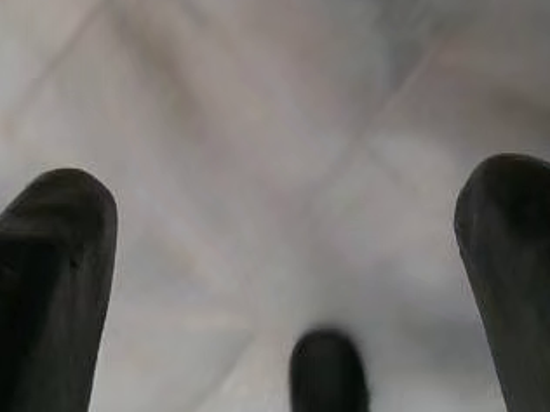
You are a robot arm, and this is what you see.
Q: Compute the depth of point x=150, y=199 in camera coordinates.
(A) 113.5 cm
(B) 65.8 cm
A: (B)
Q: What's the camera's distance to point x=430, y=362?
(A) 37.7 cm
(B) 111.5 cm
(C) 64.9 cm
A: (C)
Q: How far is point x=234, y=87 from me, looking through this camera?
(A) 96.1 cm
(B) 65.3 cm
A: (B)
